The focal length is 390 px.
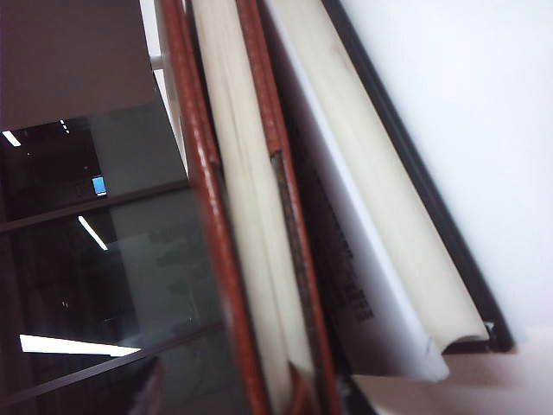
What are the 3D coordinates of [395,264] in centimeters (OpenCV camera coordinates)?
(2.8, 1.4, 9.6)

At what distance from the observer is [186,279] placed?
2.900 metres

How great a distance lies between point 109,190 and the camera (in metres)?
3.015

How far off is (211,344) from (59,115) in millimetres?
2336

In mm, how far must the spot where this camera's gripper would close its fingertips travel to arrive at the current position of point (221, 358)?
2871

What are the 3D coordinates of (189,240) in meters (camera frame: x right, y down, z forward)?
(-0.695, 0.261, 2.976)

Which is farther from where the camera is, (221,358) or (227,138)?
(221,358)

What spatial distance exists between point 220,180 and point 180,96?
0.022 metres

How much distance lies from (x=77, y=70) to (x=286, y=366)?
684 millimetres

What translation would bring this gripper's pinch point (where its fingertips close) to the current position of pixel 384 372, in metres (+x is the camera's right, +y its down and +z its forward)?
(0.038, 0.010, 0.016)

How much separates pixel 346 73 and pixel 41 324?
3257 mm

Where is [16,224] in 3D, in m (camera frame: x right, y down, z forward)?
(-1.925, 0.131, 2.870)

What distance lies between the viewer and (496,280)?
9.5 cm

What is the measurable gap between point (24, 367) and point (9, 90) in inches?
107.76

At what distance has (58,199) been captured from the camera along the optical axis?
9.748 feet

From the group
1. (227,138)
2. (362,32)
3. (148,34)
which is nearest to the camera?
(227,138)

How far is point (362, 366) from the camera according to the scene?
0.415 ft

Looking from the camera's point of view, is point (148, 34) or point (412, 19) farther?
point (148, 34)

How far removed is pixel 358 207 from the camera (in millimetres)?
101

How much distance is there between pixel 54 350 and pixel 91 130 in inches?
64.57

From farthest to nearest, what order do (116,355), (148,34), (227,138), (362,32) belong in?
1. (116,355)
2. (148,34)
3. (362,32)
4. (227,138)

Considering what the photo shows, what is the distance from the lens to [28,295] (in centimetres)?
279.8

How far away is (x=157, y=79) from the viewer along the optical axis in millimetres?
761

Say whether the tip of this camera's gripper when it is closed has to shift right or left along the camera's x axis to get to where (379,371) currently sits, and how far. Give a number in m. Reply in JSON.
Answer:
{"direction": "right", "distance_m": 0.038}

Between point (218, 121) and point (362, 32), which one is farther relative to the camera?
point (362, 32)

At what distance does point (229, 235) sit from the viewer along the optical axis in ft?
0.286

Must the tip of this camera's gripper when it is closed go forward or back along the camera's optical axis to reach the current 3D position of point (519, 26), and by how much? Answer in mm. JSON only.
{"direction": "back", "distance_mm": 23}
